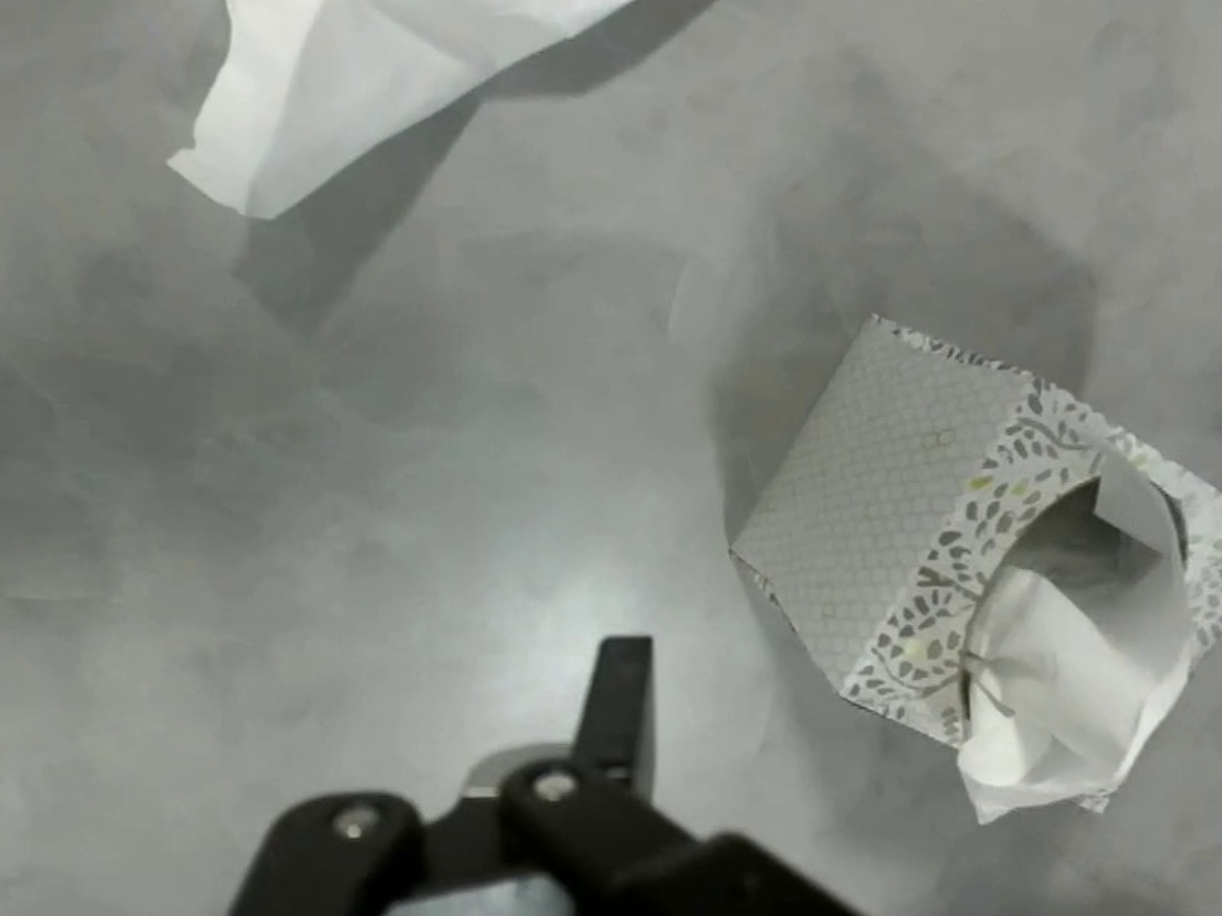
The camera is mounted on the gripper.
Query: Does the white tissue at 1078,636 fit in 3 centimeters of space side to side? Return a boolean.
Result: False
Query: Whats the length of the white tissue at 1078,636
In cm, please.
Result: 10.9
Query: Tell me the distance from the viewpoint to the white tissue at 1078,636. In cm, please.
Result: 30.3
